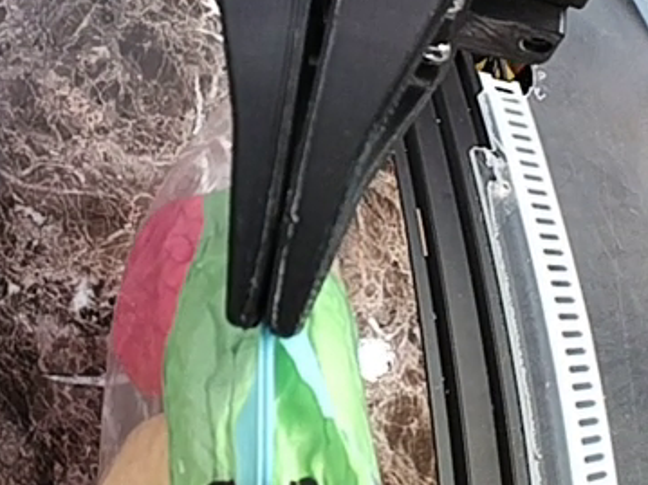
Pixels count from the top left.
Measured in 3D, the distance from the spot at <343, 410> to the spot at <556, 213> is 32.9 cm.
Seen from the camera, the spot at <8, 395> lies at a depth of 22.5 cm.
The range from the camera to the spot at <556, 213> is 39.7 cm.
The range from the camera to the spot at <549, 287> is 36.6 cm.
The camera's distance to the spot at <80, 366> comes out to 24.3 cm.
Between the spot at <203, 159> and the spot at <26, 413>, the one that lies farther from the camera is the spot at <203, 159>.
Measured from the camera, the spot at <343, 410> is 11.0 cm away.
